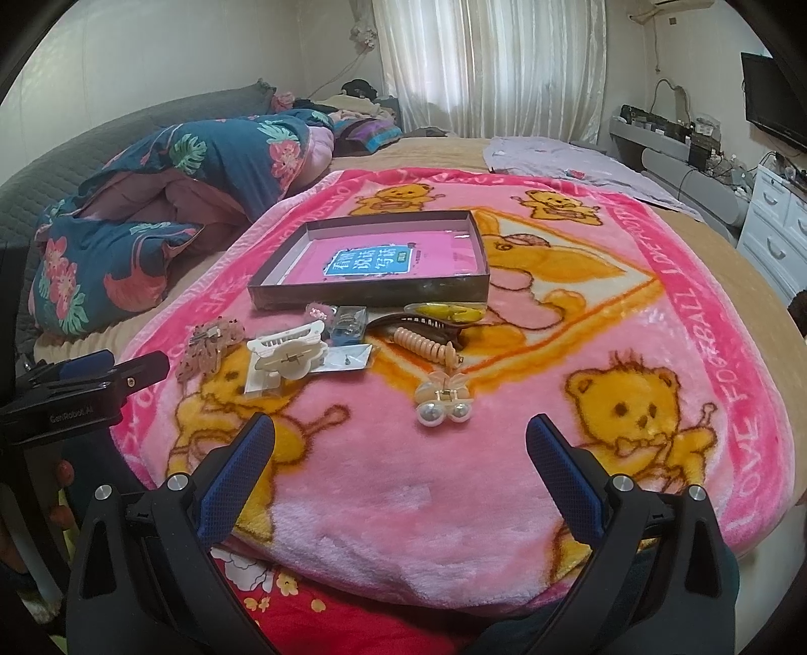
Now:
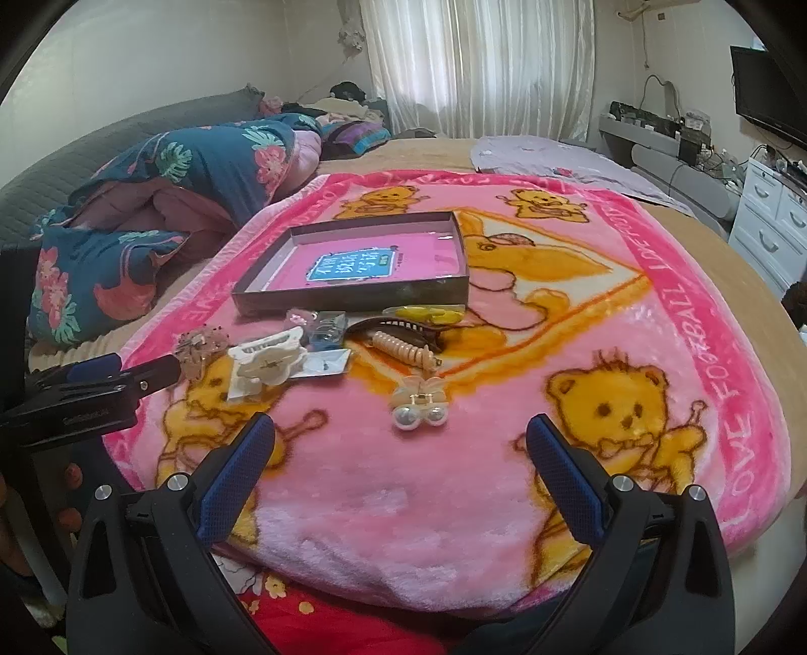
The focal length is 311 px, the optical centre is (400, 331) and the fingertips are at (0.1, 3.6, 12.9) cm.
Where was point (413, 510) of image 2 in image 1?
[436, 506]
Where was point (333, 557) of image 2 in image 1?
[352, 554]
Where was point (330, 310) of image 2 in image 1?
[350, 305]
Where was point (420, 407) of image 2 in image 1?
[445, 403]
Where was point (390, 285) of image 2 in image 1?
[409, 282]
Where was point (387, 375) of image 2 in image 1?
[409, 371]
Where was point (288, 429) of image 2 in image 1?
[309, 424]
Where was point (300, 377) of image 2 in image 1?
[321, 371]
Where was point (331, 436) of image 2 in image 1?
[353, 432]
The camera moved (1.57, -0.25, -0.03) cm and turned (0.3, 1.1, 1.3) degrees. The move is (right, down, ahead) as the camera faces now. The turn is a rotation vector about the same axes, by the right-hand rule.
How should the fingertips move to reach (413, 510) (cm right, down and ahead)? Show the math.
Same point in image 1: (436, 506)
Lens distortion: too large to triangulate
Depth by eye ≈ 19.7 cm
Right of the camera ≈ 1.0 cm
Down from the camera ≈ 13.0 cm
From the fingertips = (right, down, depth) - fingertips = (1.0, 13.0, 19.7) - (0.1, 3.6, 12.9) = (0.9, 9.4, 6.8) cm
Is that point where the fingertips would close? no
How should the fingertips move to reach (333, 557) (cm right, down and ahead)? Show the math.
Same point in image 1: (352, 554)
Lens distortion: too large to triangulate
Depth by eye ≈ 18.7 cm
Right of the camera ≈ -5.1 cm
Down from the camera ≈ 17.3 cm
From the fingertips = (right, down, depth) - fingertips = (-5.1, 17.3, 18.7) - (0.1, 3.6, 12.9) = (-5.2, 13.7, 5.8) cm
Is that point where the fingertips would close? no
